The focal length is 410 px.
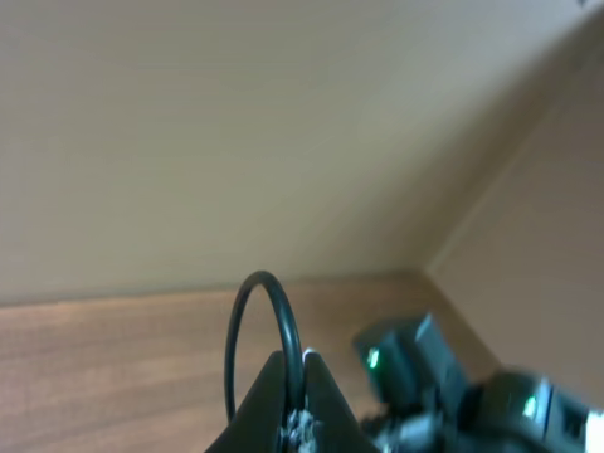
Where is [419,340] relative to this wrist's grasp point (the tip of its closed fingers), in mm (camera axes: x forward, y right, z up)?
(228, 94, -56)

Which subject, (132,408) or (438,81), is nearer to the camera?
(132,408)

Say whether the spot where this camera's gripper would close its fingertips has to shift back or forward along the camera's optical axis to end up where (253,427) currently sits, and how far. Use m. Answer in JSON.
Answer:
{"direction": "back", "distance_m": 0.035}

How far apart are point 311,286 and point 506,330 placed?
485 millimetres

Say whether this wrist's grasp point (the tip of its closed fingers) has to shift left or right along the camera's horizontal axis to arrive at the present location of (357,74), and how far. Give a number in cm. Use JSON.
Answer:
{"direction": "right", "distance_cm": 9.0}

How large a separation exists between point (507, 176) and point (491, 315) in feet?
1.13

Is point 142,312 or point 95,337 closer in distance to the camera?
point 95,337

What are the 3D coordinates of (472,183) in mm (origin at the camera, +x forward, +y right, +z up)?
(1000, 418, 107)

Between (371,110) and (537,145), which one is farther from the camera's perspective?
(537,145)

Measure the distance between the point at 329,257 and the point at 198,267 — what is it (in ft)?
1.02

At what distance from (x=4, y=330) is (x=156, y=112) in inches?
16.26

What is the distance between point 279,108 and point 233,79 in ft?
0.30

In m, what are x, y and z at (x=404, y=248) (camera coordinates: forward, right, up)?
(1.068, 0.267, -0.057)

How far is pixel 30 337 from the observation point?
624mm

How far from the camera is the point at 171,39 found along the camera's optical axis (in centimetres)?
49.6

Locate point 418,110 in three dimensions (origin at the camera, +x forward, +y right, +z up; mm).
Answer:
(760, 217, 217)

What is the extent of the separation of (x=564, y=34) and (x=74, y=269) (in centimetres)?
100.0

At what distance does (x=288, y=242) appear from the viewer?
854 mm

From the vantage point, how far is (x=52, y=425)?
54.3cm

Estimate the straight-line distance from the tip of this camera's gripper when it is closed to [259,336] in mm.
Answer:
720

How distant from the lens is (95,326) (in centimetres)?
67.7

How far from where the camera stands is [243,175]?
0.69 meters

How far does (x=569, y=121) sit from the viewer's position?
877mm

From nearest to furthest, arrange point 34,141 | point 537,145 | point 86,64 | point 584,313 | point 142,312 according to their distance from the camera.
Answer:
point 86,64, point 34,141, point 142,312, point 584,313, point 537,145

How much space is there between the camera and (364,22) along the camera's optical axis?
0.59m

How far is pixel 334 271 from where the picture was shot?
0.99 meters

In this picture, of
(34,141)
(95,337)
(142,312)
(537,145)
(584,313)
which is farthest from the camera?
(537,145)
